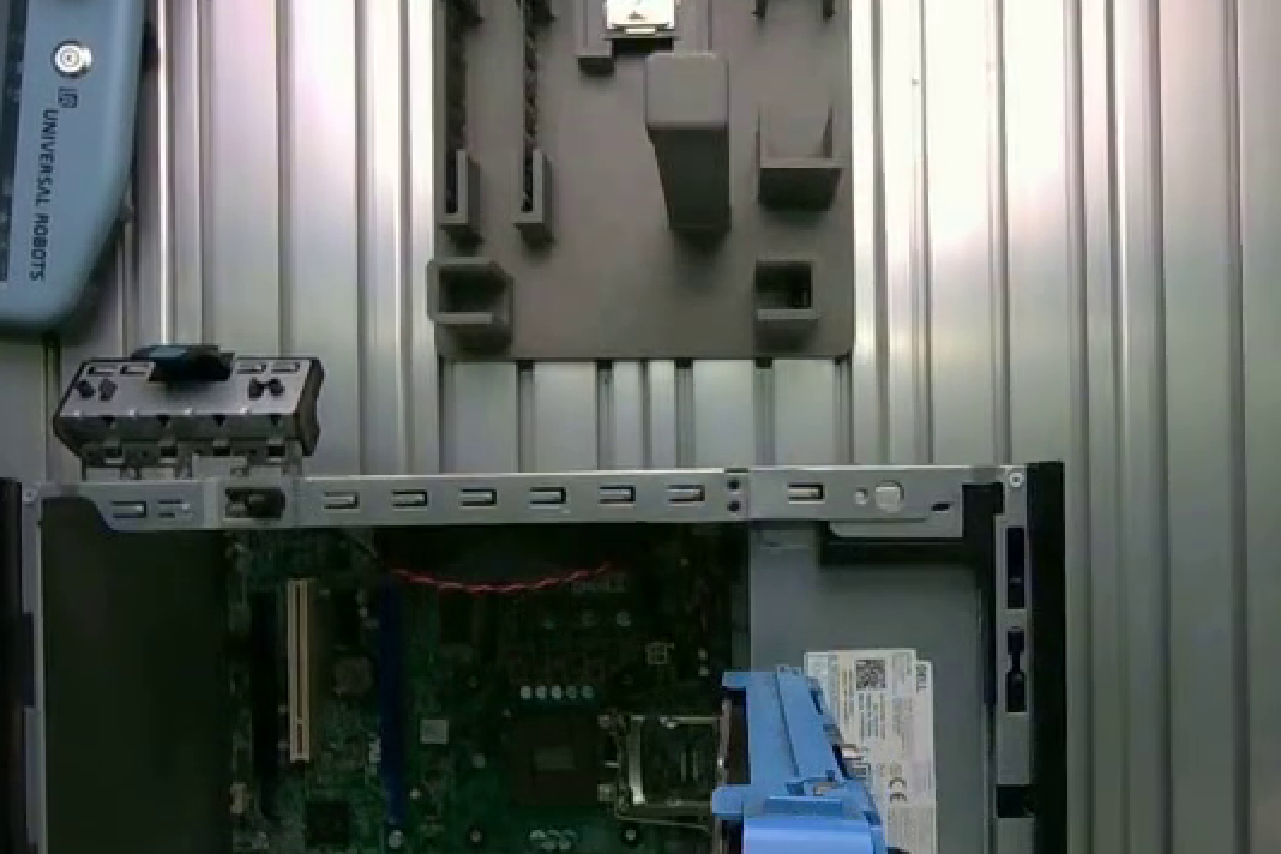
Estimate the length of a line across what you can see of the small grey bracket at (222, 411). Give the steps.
True size ≈ 9.2 cm
Opposite edges: (56, 411), (317, 411)
Apparent size = 317 − 56 = 261 px
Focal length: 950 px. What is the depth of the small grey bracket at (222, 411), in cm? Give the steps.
Distance = focal length × true size ÷ apparent size = 950 × 9.2 ÷ 261 = 33.5 cm
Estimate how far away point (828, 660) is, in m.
0.316
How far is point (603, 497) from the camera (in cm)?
30.1
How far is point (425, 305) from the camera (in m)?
0.475
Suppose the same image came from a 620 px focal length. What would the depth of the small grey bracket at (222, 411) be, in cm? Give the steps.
Distance = focal length × true size ÷ apparent size = 620 × 9.2 ÷ 261 = 21.9 cm
